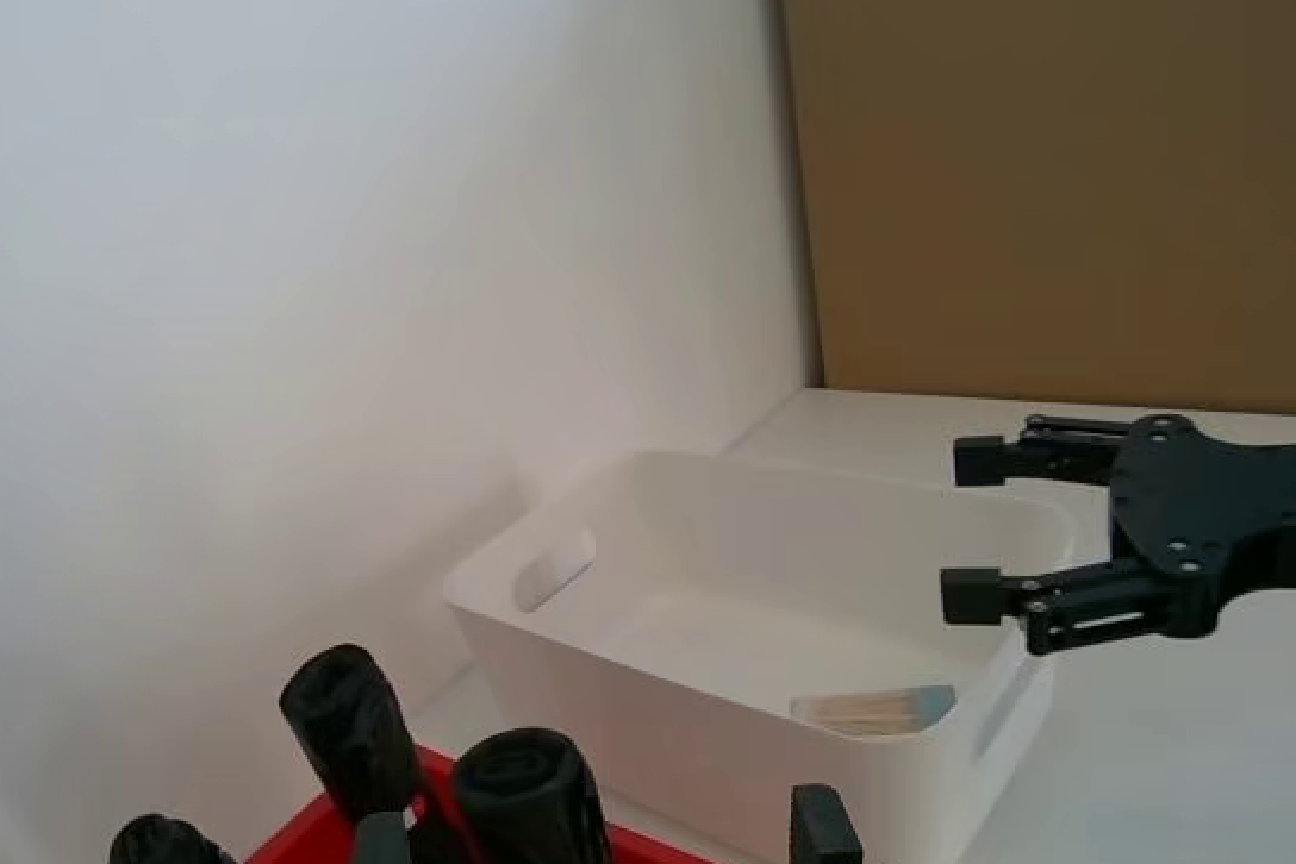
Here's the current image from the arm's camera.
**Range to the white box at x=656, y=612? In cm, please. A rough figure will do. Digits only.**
66

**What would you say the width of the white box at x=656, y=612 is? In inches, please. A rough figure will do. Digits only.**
12

